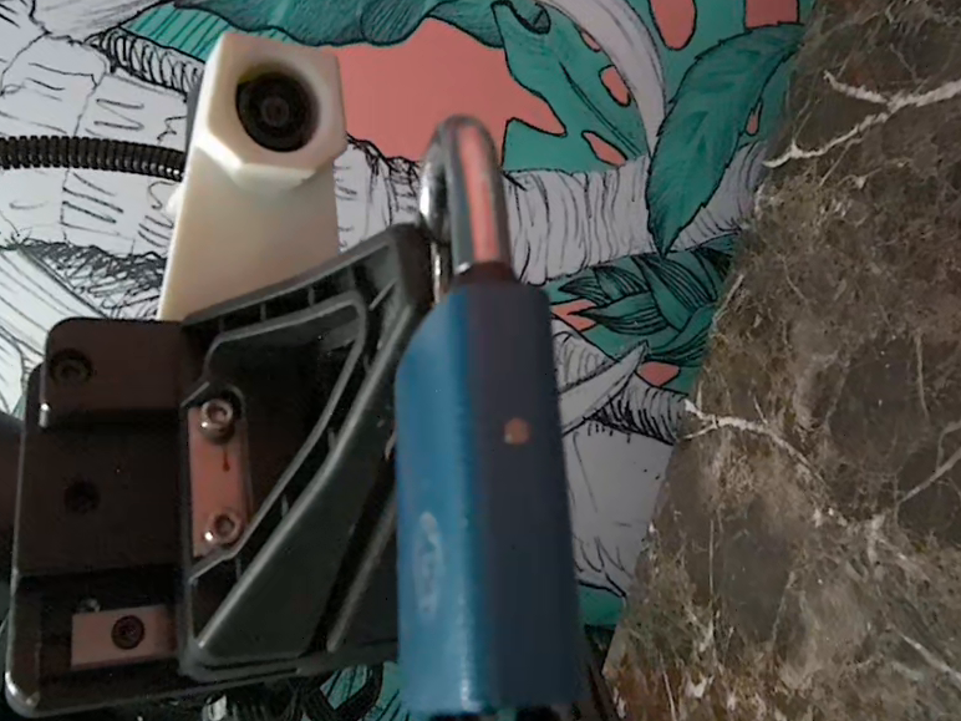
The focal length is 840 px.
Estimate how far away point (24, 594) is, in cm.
15.7
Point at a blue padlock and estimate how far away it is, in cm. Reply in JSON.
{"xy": [479, 455], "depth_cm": 8.3}
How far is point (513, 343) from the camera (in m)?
0.088
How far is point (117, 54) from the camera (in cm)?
56.8
